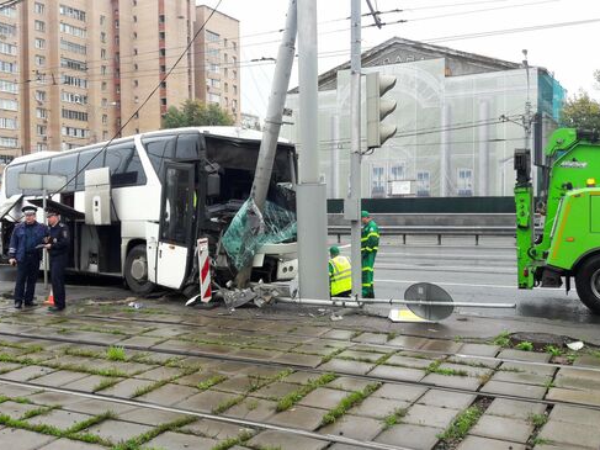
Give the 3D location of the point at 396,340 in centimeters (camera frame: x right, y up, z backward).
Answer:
(118, -142, -794)

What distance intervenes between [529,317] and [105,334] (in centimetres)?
609

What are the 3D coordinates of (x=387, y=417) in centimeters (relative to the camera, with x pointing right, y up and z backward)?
(70, -154, -518)

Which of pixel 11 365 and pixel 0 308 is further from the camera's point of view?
pixel 0 308

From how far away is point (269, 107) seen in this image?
10381 millimetres

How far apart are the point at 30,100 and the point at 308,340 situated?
261 ft

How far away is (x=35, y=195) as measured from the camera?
15912 mm

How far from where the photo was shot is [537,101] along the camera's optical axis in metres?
43.7

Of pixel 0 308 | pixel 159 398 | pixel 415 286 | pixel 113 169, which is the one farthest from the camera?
pixel 113 169

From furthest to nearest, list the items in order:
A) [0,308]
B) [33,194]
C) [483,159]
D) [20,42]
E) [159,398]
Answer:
[20,42], [483,159], [33,194], [0,308], [159,398]

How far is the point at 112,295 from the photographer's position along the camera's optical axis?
12759 millimetres

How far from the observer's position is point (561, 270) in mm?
9816

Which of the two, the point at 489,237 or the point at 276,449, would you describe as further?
the point at 489,237

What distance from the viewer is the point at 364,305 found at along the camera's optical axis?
10.1 meters

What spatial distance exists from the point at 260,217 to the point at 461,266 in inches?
327

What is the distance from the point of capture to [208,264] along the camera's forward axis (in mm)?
10792

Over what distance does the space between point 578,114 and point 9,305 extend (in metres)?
49.5

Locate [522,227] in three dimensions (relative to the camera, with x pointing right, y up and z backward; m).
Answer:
(3.56, -0.04, -10.41)

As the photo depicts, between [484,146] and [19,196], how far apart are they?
35.9 metres

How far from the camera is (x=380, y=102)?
32.2 ft

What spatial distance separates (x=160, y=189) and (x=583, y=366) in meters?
8.01

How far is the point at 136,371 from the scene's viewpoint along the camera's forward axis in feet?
21.9

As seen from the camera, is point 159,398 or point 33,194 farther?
point 33,194
